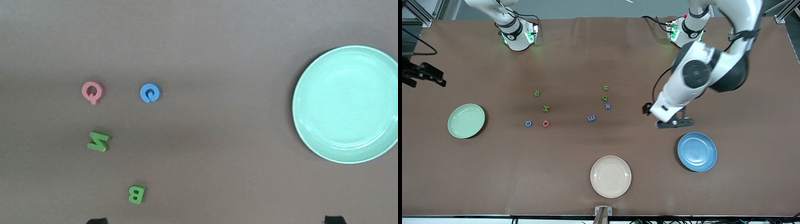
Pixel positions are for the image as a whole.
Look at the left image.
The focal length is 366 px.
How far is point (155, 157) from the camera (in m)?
0.631
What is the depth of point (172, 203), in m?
0.644
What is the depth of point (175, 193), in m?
0.641
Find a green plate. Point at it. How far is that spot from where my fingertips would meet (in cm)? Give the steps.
Where the fingertips would meet: pixel (217, 223), depth: about 16.4 cm
Green plate: pixel (352, 105), depth: about 61.6 cm
Ahead = object depth - fingertip depth = 61.6 - 16.4 = 45.2 cm
Right of the fingertips: about 19.9 cm
Down from the fingertips: about -3.4 cm
Distance = sqrt(ahead^2 + right^2 + down^2) = sqrt(45.2^2 + 19.9^2 + (-3.4)^2) = 49.5 cm
